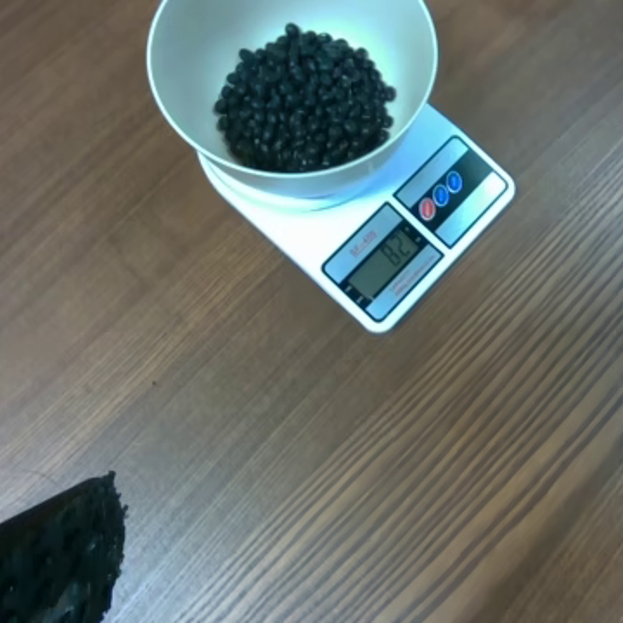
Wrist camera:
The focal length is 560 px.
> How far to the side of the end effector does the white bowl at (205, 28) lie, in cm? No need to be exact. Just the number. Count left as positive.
12
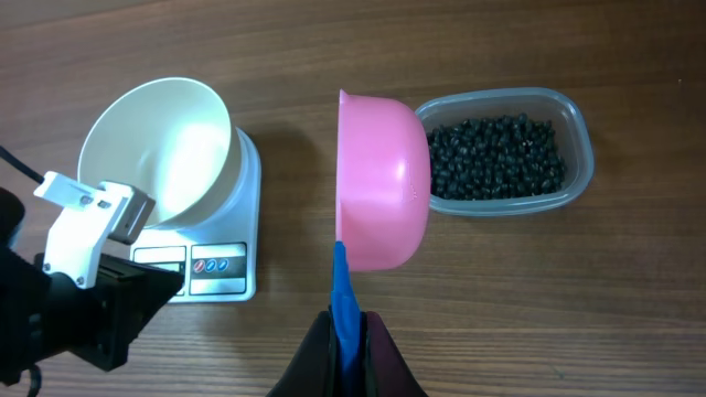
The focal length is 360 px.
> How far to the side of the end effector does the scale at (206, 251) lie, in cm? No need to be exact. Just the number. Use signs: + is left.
16
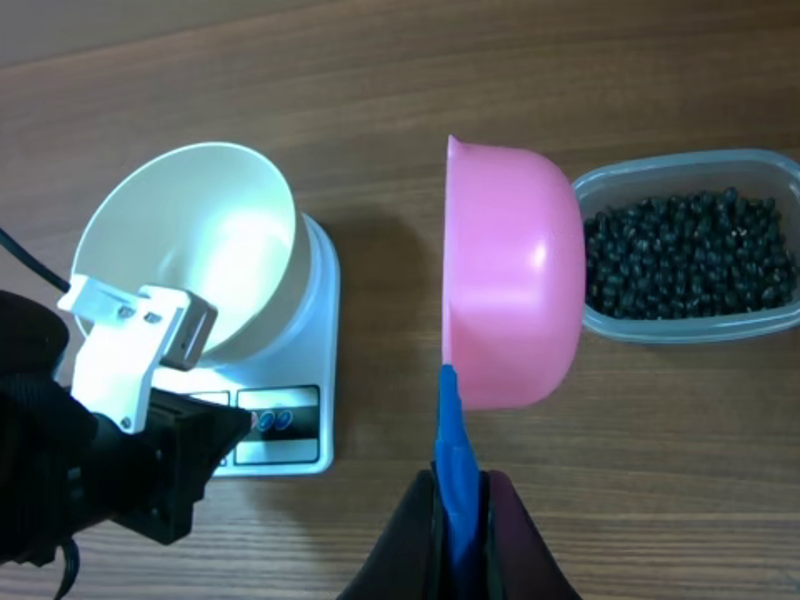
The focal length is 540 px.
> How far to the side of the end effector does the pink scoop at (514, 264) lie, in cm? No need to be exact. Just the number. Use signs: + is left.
-1
